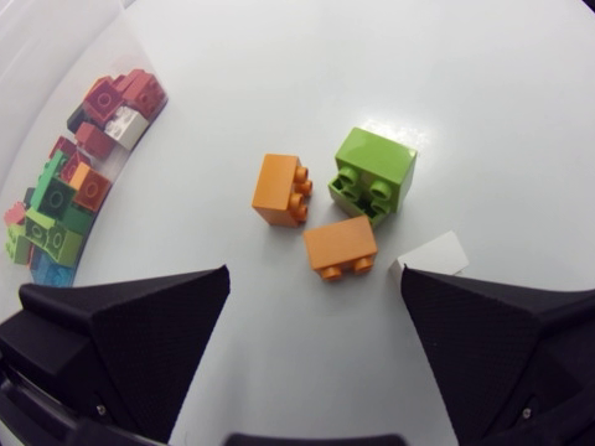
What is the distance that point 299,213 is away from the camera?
15.6cm

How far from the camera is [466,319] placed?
0.060 m

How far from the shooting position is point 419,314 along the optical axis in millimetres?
89

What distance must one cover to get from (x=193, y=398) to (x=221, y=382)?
0.026 meters

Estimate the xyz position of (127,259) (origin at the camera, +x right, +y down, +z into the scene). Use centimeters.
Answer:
(-13.1, 3.0, 18.7)

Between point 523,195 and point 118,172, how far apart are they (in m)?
0.321

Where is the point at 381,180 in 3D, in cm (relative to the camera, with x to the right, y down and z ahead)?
(3.4, -1.7, 11.1)

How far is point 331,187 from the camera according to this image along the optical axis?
0.145 meters

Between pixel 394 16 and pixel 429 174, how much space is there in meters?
0.184

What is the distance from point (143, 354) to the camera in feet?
0.176

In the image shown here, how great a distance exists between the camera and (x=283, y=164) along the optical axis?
0.480 feet

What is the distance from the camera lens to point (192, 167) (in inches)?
7.79

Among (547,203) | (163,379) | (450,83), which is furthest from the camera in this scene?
(450,83)

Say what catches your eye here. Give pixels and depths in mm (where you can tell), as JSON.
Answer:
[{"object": "green brick", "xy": [372, 167], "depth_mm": 111}, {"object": "loose duplo bricks", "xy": [345, 212]}, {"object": "white brick", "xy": [433, 253], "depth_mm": 118}]

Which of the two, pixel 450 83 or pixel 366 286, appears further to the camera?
pixel 450 83

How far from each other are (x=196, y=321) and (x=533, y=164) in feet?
0.730

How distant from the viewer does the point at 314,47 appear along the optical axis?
0.215 m

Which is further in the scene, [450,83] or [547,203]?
[450,83]
